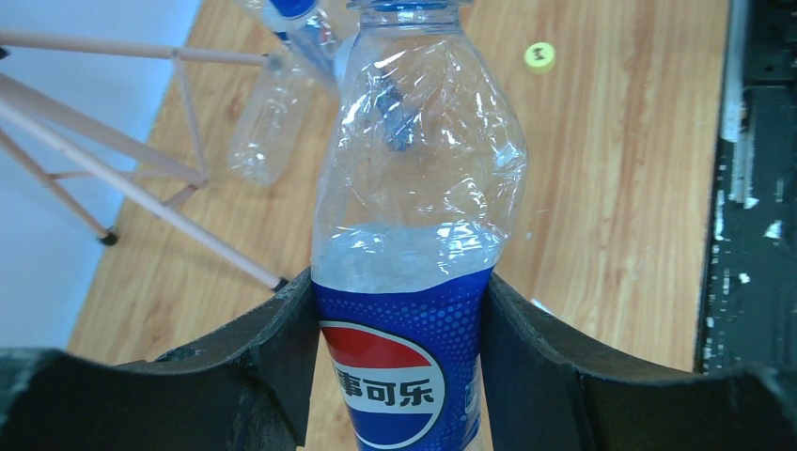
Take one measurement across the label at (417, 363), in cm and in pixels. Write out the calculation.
Real size ≈ 4.7 cm
Edge pixels: (336, 371), (478, 358)
Apparent size = sqrt((478 - 336)^2 + (371 - 358)^2) = 143 px
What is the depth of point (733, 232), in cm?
32.1
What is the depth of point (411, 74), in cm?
10.3
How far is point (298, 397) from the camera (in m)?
0.10
